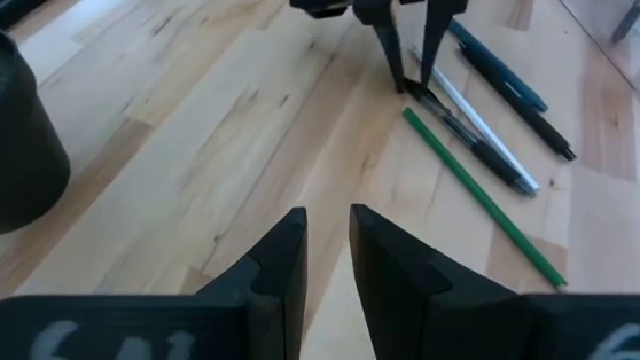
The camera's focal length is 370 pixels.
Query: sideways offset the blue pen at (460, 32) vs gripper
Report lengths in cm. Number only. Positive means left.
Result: -15.5
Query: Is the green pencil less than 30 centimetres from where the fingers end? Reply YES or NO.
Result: YES
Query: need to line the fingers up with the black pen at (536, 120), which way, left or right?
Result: right
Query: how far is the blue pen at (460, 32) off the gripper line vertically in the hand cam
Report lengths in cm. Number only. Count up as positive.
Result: 4.7
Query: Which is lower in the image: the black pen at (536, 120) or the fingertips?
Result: the fingertips
